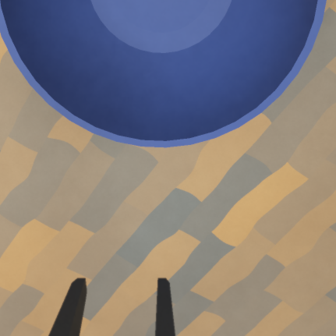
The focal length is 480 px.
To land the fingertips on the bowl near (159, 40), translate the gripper zero centimetres to the right, one centimetre up and fourteen centimetres forward.
